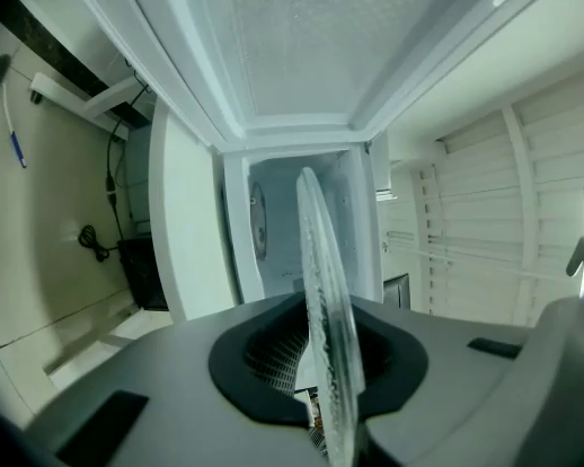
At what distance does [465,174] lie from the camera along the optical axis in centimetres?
136.6

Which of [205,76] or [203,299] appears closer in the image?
[205,76]

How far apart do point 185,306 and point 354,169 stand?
29.5cm

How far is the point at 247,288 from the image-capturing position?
0.886ft

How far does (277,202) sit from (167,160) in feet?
1.243

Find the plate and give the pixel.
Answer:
[318, 296]

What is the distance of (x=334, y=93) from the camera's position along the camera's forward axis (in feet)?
0.436

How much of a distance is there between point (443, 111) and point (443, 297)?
8.675 ft

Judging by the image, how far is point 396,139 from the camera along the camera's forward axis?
1437 millimetres

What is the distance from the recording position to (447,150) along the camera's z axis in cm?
151.9

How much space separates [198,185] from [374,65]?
229 mm

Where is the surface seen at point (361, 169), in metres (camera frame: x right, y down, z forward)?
(0.117, -0.108, 0.259)

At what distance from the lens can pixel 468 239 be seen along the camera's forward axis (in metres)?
1.511

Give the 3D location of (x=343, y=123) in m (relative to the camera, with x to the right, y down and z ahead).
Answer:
(0.066, -0.147, 0.192)

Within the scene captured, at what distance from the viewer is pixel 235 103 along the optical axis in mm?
136

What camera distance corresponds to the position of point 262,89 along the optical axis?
123mm

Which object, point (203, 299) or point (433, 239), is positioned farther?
point (433, 239)
